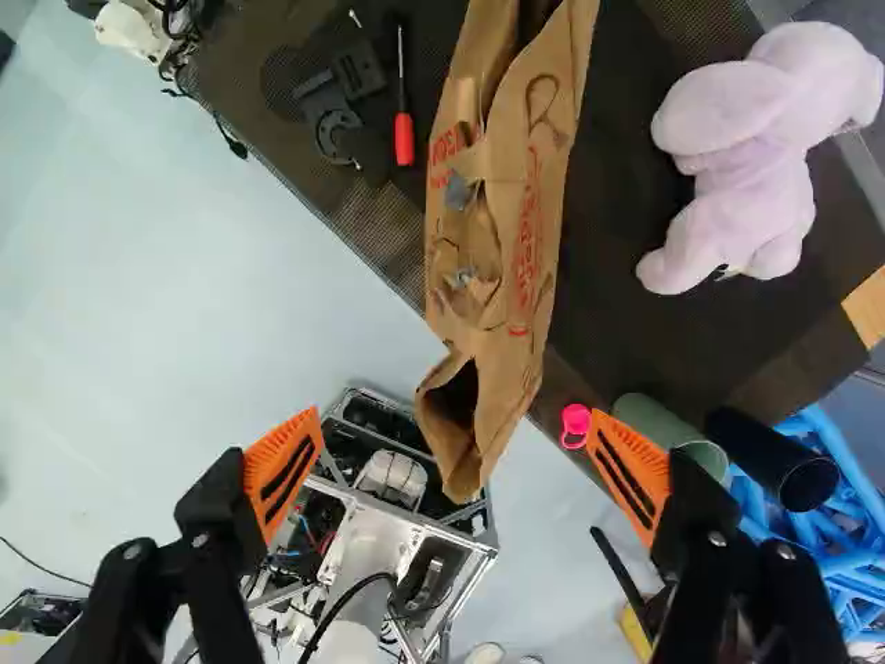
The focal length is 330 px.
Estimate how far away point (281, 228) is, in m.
1.12
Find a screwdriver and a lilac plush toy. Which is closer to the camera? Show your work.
Screwdriver: at (404, 127), depth ≈ 45.1 cm
Lilac plush toy: at (739, 125), depth ≈ 33.6 cm
Depths: 33.6 < 45.1
Answer: lilac plush toy
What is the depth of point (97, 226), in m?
1.12
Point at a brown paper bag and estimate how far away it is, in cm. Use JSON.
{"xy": [505, 125], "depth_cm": 20.5}
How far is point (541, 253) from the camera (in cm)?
45.3
